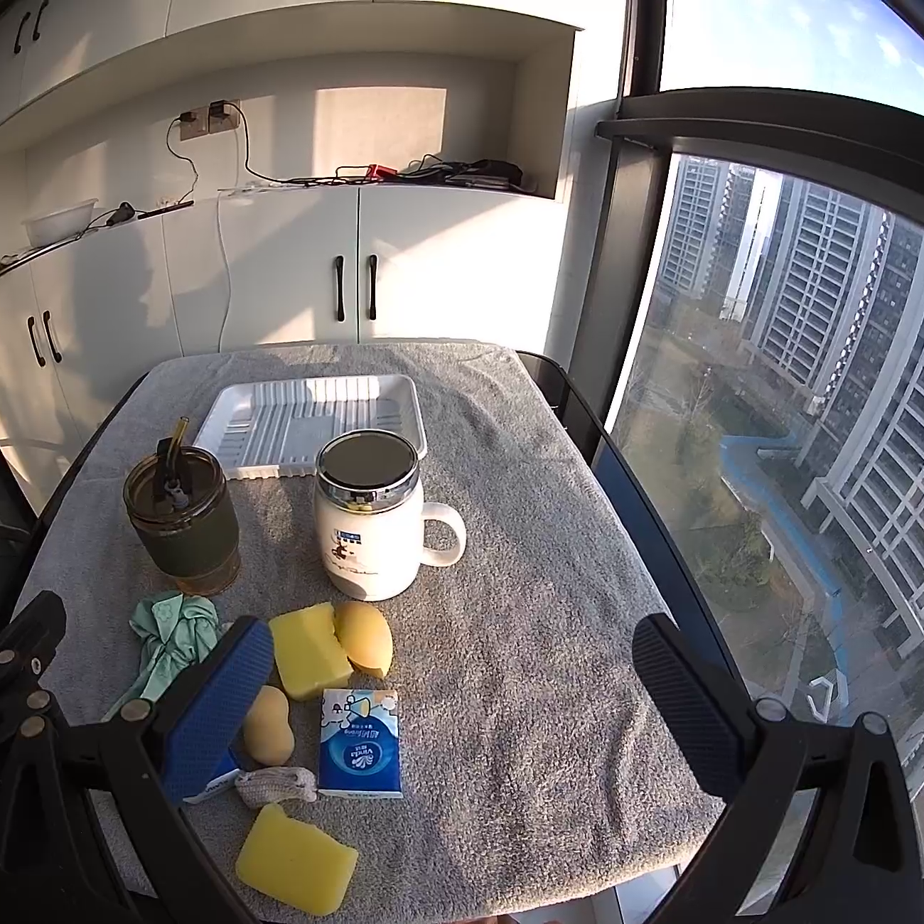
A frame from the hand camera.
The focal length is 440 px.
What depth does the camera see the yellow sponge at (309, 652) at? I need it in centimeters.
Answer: Approximately 29.1 centimeters.
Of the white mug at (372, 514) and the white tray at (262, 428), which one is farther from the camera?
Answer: The white tray, it's more distant.
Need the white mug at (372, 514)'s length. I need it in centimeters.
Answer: Looks like 13.3 centimeters.
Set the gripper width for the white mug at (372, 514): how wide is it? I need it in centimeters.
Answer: Approximately 9.0 centimeters.
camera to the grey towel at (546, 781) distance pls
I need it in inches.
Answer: It's 10.0 inches away.
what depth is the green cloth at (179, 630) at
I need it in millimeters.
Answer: Depth: 275 millimeters.
